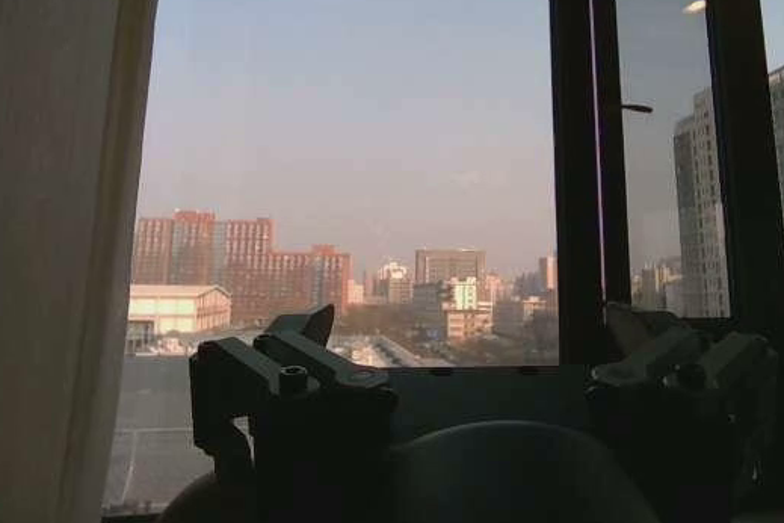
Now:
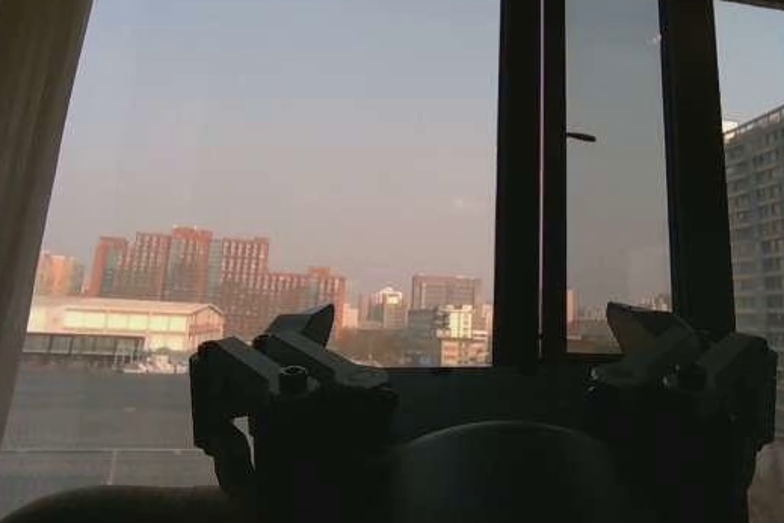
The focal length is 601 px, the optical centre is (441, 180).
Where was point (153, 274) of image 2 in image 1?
[158, 258]
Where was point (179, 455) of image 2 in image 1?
hidden
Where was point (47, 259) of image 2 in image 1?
hidden
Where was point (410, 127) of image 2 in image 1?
[408, 102]
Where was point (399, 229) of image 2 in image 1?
[402, 204]
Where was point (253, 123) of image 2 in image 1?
[250, 103]
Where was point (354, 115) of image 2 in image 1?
[351, 91]
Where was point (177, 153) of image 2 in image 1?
[175, 136]
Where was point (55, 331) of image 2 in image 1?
hidden
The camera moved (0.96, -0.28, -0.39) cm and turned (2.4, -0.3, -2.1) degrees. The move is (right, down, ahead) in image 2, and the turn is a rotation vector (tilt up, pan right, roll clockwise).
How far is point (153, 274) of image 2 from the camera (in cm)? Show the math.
In image 1: (158, 258)
Lens distortion: small
With the camera's turn undone = (158, 258) rotated by (-2.4, 0.3, 2.1) degrees = (157, 273)
Parallax in x = 157 − 153 = 4 px, too small to triangulate
Estimated depth ≈ 111.9 cm
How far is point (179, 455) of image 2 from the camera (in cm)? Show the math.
In image 1: hidden, so can't triangulate
Estimated depth ≈ 106.1 cm
